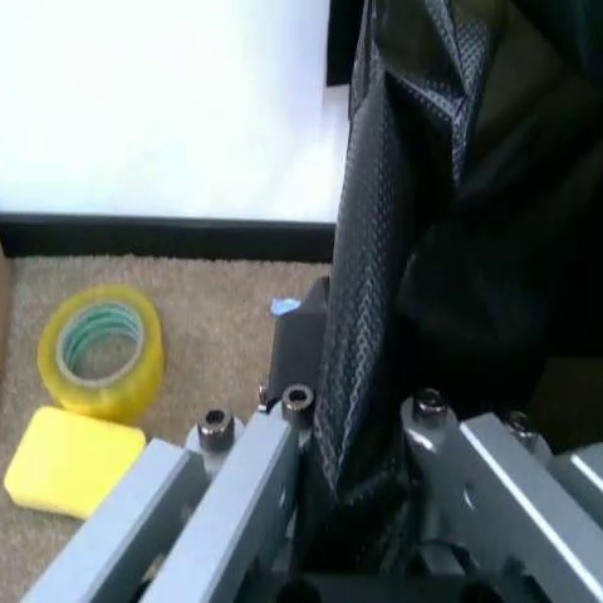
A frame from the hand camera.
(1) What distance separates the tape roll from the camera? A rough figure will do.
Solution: 475 millimetres.
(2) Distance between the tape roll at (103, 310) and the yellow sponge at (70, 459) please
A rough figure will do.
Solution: 143 millimetres.
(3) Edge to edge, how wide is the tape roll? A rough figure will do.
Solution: 133 millimetres.
